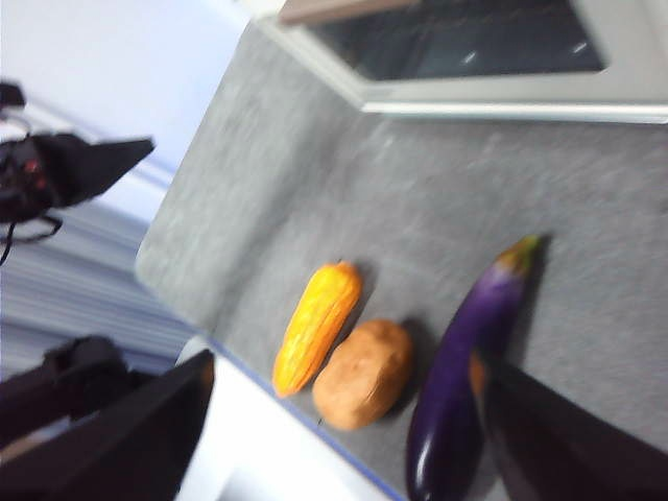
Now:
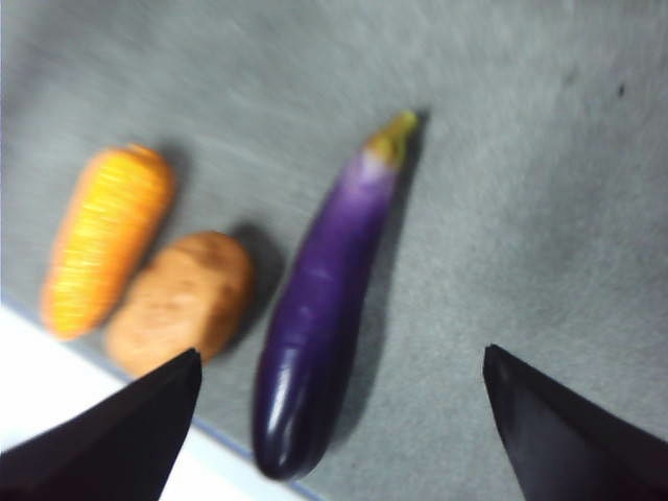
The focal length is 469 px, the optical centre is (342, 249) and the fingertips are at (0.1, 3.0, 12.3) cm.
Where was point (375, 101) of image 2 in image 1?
[507, 229]
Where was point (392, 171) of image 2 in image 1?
[518, 278]
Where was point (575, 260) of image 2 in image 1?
out of view
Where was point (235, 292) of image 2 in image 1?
[398, 361]
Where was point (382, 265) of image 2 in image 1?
[515, 352]
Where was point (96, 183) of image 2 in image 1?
[314, 287]
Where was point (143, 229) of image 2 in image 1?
[340, 318]
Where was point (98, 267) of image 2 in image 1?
[310, 344]
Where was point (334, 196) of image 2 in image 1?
[471, 294]
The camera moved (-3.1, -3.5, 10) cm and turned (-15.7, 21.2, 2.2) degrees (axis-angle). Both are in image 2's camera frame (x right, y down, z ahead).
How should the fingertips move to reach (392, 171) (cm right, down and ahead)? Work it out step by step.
Match in image 1: (518, 278)
Lens distortion: small
Corrected for the turn = (518, 278) rotated by (15.7, -21.2, -2.2) degrees = (336, 146)
Parallax in x = 336 - 392 = -56 px
Pixels from centre = 336 - 342 = -6 px
Depth = (focal length * move right - pixels from centre * move ahead) / parallax = (469 * (-3.1) - (-6) * 10) / (-56) = (-1453.9 - (-60)) / (-56) = -1393.9 / (-56) = 24.9 cm
Right of the camera = (x - centre x) * depth / focal length = (392 - 342) * 24.9 / 469 = 2.7 cm
Down from the camera = (y - centre y) * depth / focal length = (171 - 249) * 24.9 / 469 = -4.1 cm
Offset = (right, down, depth) - fingertips = (2.7, -4.1, 24.9) - (0.1, 3.0, 12.3) = (2.6, -7.1, 12.6) cm
Between the fingers? no
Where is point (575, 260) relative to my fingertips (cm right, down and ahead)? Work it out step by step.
Match in image 1: out of view, so can't triangulate
Estimated depth ~ 22.6 cm
Right of the camera = (x - centre x) * depth / focal length = (575 - 342) * 22.6 / 469 = 11.2 cm
Down from the camera = (y - centre y) * depth / focal length = (260 - 249) * 22.6 / 469 = 0.5 cm
Offset = (right, down, depth) - fingertips = (11.2, 0.5, 22.6) - (0.1, 3.0, 12.3) = (11.1, -2.5, 10.3) cm
Between the fingers? no
